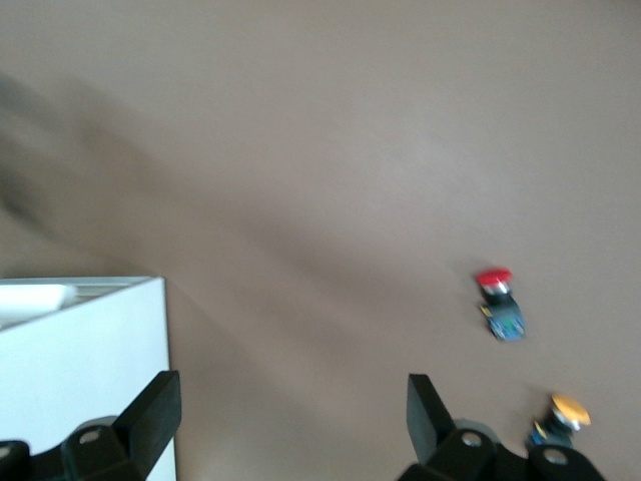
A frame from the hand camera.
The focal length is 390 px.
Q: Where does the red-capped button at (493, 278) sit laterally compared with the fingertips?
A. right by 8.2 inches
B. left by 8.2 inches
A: A. right by 8.2 inches
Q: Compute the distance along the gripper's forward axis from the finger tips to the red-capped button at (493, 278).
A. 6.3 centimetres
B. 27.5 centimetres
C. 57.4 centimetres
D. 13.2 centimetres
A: B. 27.5 centimetres
